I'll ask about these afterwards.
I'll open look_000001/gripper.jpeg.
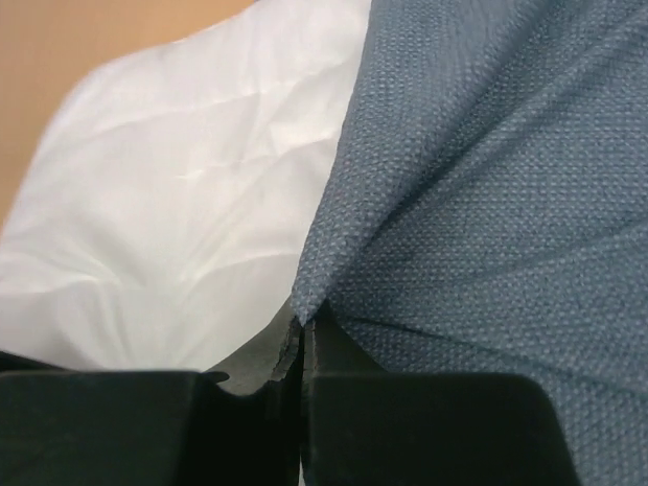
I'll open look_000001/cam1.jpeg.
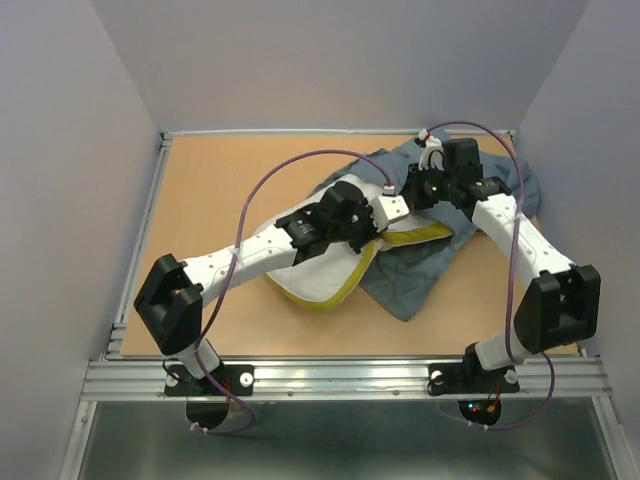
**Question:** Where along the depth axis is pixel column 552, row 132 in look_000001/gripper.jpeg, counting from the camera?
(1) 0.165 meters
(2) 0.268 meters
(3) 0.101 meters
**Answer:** (1)

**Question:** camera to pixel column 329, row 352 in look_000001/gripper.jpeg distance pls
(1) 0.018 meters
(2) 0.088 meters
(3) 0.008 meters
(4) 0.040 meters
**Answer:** (2)

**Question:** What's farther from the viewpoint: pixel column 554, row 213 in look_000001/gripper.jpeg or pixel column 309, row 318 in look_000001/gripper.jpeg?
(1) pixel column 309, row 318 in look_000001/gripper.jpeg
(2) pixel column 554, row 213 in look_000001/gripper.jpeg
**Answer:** (2)

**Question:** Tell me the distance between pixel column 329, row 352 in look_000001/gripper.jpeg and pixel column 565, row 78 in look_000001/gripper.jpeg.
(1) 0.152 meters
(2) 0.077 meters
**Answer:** (1)

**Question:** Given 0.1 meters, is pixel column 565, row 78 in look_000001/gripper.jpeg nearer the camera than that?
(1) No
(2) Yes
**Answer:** (1)

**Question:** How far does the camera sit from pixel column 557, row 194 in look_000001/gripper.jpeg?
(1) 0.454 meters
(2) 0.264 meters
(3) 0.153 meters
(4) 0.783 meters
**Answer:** (3)

